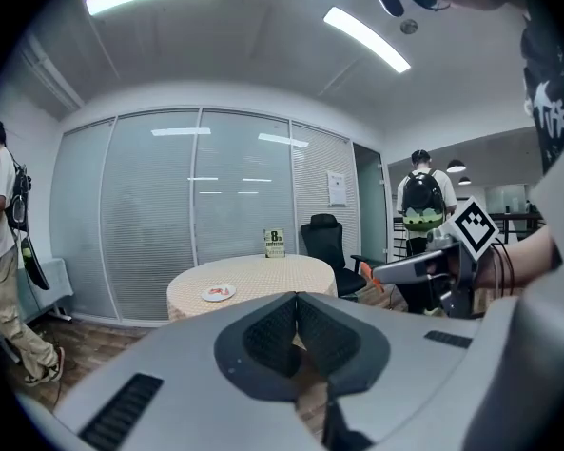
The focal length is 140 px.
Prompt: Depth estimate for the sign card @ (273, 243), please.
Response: 1.22 metres

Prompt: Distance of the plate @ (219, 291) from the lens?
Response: 0.60 metres

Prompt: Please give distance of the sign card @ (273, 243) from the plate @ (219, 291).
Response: 0.67 metres

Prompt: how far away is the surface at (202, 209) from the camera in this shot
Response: 1.31 metres

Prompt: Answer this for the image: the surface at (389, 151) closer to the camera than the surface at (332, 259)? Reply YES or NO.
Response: NO

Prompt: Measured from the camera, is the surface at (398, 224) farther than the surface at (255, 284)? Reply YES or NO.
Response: YES

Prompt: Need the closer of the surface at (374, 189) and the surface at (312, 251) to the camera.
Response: The surface at (312, 251)

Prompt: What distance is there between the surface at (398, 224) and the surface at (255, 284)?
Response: 2.94 metres

